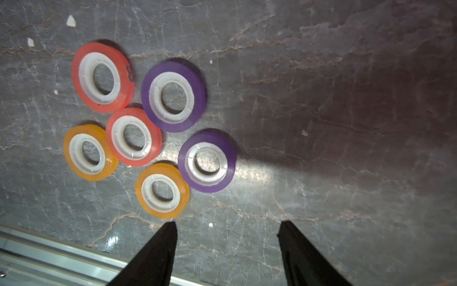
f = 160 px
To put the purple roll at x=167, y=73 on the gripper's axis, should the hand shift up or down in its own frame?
Up.
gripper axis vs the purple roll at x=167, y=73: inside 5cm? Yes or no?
No.
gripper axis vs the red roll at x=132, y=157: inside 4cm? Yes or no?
No.
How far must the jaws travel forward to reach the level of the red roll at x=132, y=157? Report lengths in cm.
Approx. 6.9cm.
